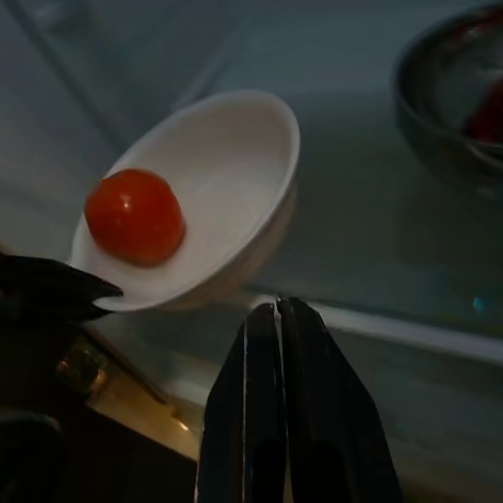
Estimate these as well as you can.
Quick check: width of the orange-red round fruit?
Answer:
5.3 cm or so.
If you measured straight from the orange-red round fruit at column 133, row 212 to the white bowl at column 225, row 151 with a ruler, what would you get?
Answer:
approx 7.8 cm
